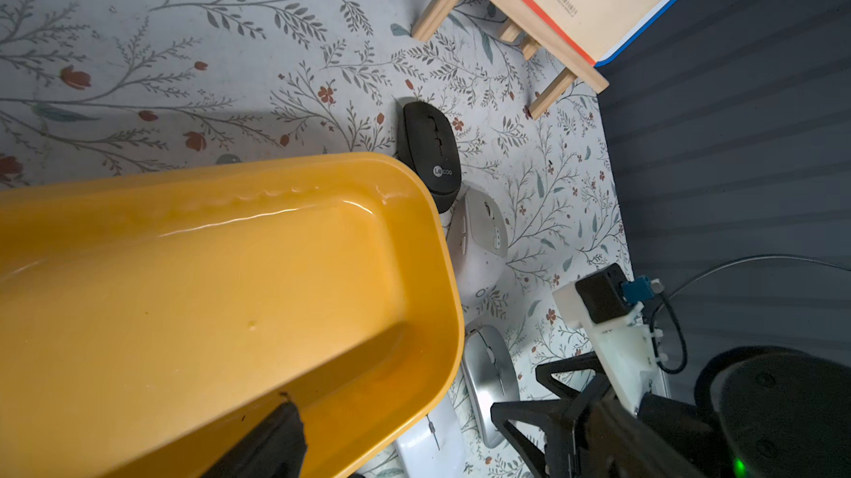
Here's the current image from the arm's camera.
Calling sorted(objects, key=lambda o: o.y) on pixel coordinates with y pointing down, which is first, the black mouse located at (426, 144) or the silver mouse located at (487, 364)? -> the black mouse
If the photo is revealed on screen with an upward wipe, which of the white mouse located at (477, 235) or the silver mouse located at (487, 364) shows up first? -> the silver mouse
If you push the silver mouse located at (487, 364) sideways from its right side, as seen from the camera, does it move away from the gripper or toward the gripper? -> toward the gripper
